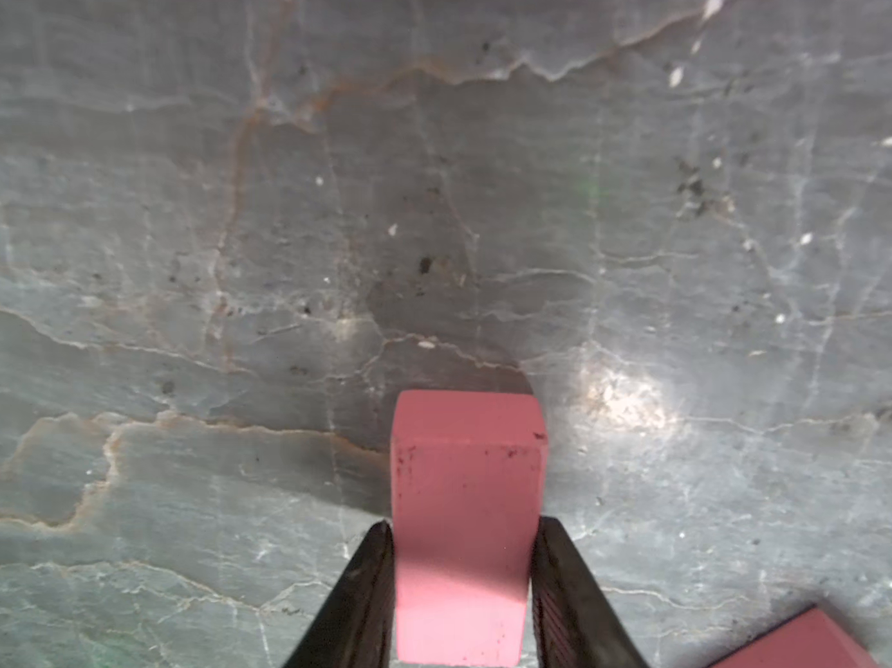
1. What does the arm have to do, in the gripper's frame, to bring its fingertips to the pink block located at (466,440)?
(A) right by 0.1 centimetres; up by 3.4 centimetres; back by 0.4 centimetres (B) right by 0.1 centimetres; down by 3.4 centimetres; back by 0.4 centimetres
A
